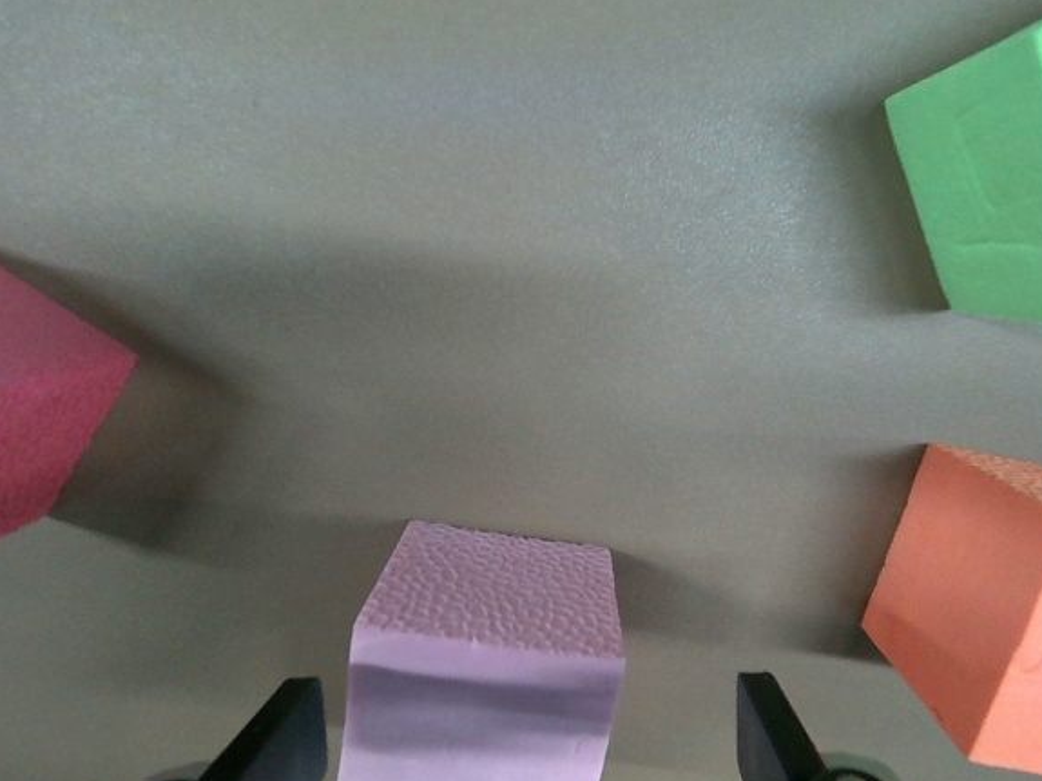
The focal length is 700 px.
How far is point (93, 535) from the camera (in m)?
0.204
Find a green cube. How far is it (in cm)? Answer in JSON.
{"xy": [1028, 140], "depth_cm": 13.5}
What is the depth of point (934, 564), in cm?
18.6
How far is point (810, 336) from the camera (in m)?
0.194
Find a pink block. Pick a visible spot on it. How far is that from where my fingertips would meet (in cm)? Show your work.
Where the fingertips would meet: pixel (532, 684), depth ≈ 16.4 cm
Pink block: pixel (488, 635), depth ≈ 15.5 cm
Ahead = object depth - fingertip depth = 15.5 - 16.4 = -0.9 cm
Right of the fingertips ≈ -0.9 cm
Down from the fingertips ≈ -1.4 cm
Distance = √(ahead² + right² + down²) = √((-0.9)² + (-0.9)² + (-1.4)²) = 1.9 cm
